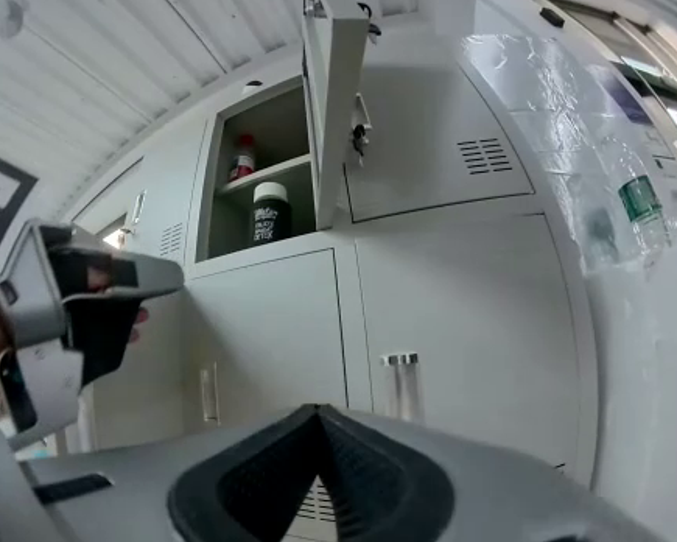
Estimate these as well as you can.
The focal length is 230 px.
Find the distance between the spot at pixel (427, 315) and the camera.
approx. 26.2 centimetres

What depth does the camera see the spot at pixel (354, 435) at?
approx. 7.6 centimetres

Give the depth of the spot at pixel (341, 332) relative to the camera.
approx. 28.8 centimetres

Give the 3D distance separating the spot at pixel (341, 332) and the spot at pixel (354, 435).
approx. 21.2 centimetres

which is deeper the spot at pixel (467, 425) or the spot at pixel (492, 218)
the spot at pixel (492, 218)

